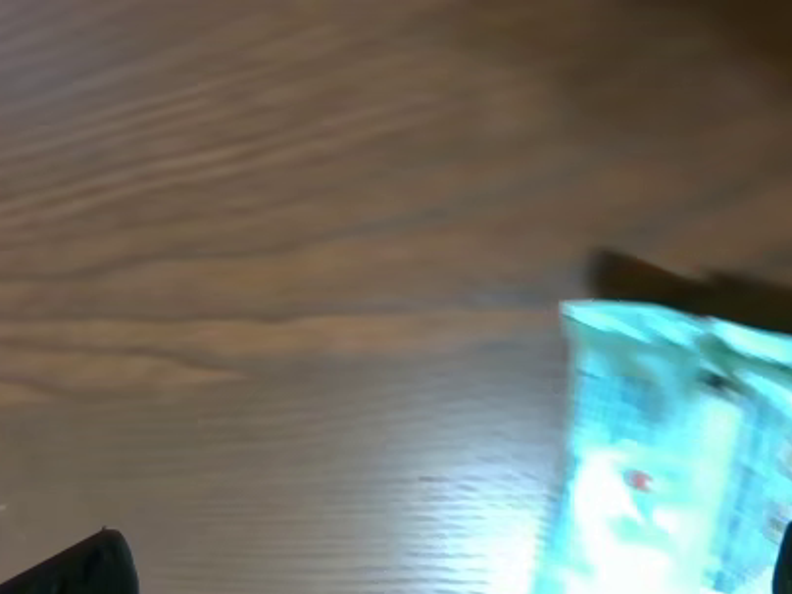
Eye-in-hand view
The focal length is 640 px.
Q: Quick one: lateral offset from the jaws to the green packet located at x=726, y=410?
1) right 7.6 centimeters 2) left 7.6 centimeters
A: 1) right 7.6 centimeters
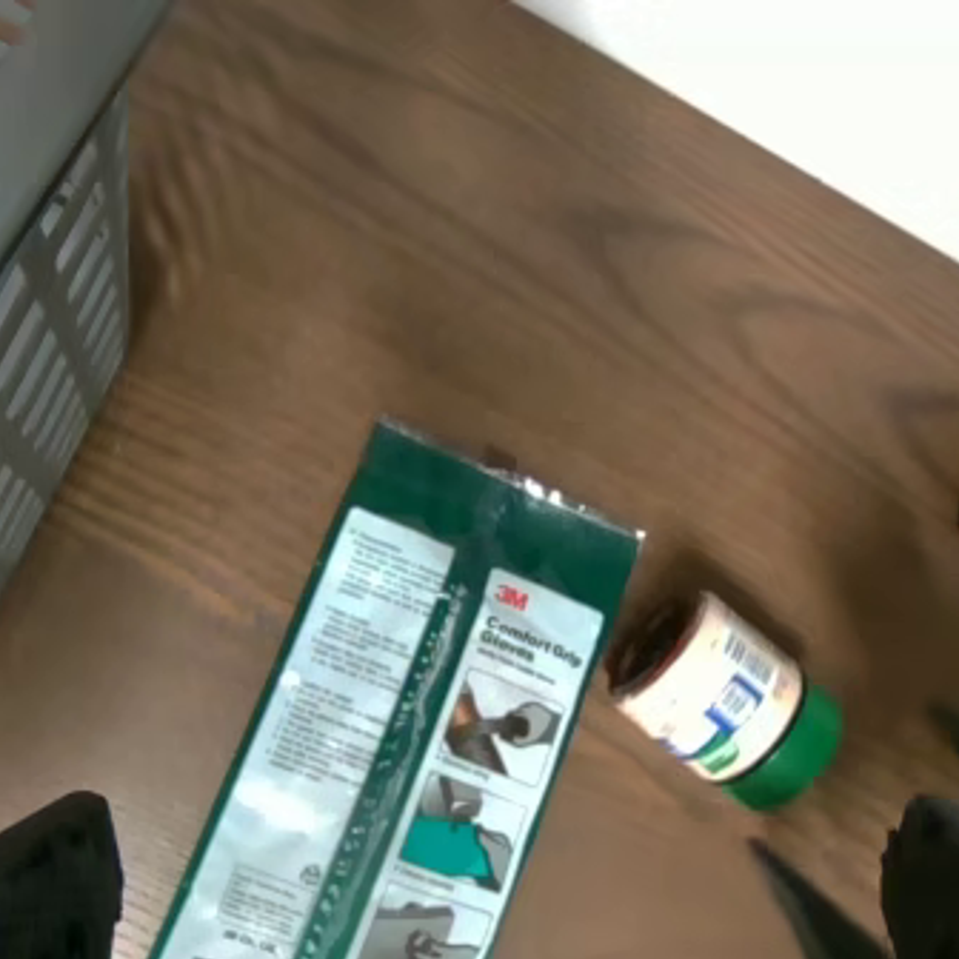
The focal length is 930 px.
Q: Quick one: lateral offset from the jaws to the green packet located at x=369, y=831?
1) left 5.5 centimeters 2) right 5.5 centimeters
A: 1) left 5.5 centimeters
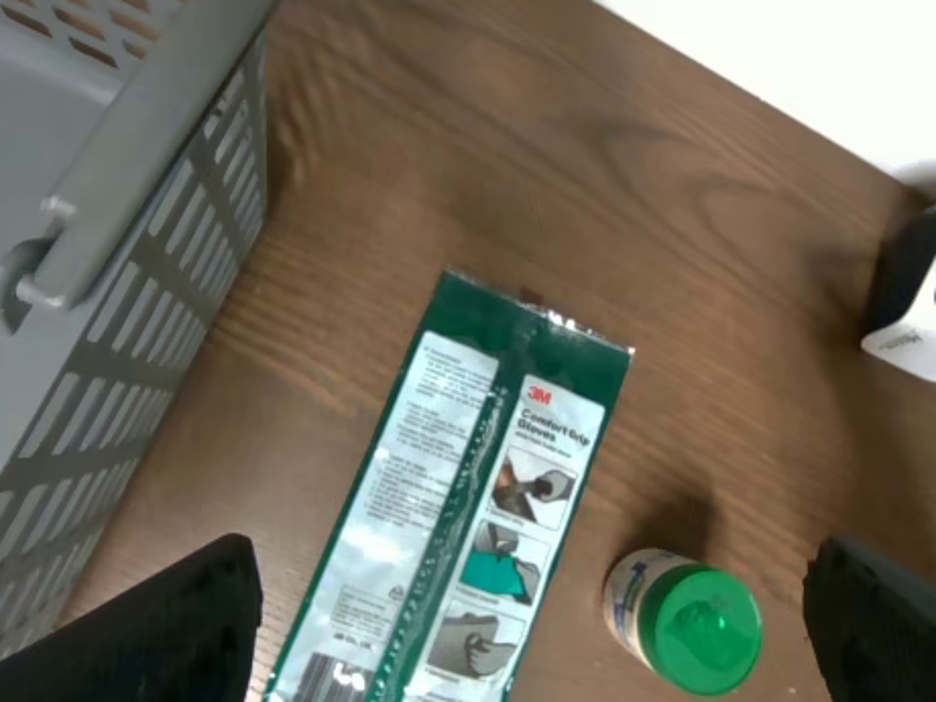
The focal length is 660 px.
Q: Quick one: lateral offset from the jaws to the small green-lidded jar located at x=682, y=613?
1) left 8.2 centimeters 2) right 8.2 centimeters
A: 2) right 8.2 centimeters
